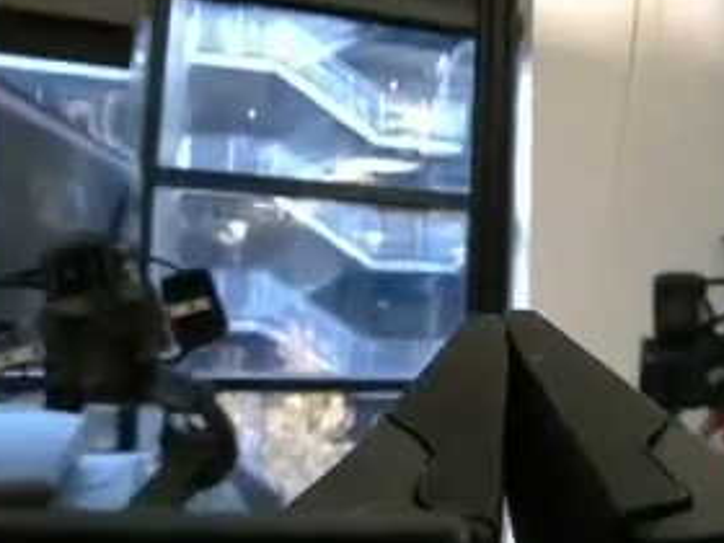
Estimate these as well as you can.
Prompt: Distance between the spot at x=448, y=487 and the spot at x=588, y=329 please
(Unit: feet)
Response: ~11.3 feet

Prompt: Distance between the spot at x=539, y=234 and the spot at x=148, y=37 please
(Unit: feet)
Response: ~5.9 feet

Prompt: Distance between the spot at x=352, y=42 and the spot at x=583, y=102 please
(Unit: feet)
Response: ~3.4 feet

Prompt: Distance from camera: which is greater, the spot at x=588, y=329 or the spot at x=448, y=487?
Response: the spot at x=588, y=329

